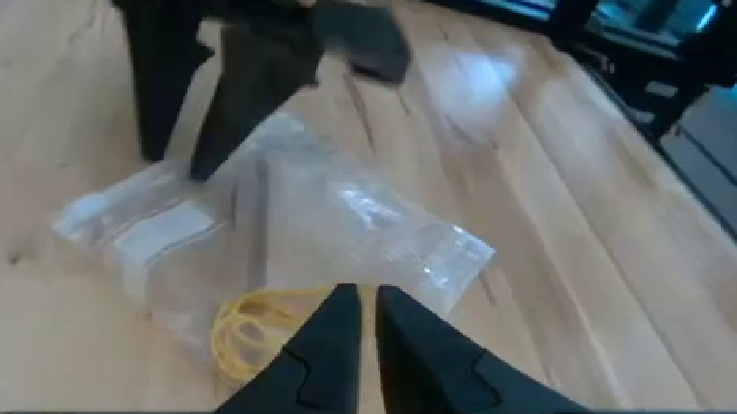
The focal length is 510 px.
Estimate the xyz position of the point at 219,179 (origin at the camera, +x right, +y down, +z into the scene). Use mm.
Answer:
(-80, -15, 268)

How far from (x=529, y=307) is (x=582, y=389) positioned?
0.048m

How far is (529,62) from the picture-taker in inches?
23.05

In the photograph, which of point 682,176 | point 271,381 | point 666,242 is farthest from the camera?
point 682,176

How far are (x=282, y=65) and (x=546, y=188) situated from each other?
227mm

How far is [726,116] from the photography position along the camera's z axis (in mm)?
3312

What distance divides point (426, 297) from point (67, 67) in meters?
0.250

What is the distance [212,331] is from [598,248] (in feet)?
0.848

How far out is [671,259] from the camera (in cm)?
36.9

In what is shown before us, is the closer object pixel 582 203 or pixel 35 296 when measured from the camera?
pixel 35 296

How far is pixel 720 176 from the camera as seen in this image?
2.505m

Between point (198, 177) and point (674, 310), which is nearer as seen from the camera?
point (198, 177)

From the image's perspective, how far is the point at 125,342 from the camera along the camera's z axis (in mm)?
181

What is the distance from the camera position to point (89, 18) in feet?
1.131

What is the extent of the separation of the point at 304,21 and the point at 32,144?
5.78 inches

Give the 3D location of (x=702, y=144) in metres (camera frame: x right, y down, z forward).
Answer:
(1.681, -0.313, 2.749)

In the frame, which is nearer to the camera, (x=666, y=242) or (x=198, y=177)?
(x=198, y=177)

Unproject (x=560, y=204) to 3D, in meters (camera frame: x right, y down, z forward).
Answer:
(0.133, -0.001, 0.372)

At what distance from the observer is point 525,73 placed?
554 mm

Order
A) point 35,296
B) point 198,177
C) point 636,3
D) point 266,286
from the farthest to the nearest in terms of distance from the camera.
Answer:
1. point 636,3
2. point 198,177
3. point 266,286
4. point 35,296

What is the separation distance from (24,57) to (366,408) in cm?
27.9

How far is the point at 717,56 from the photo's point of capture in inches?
29.02

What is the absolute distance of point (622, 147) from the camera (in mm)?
488
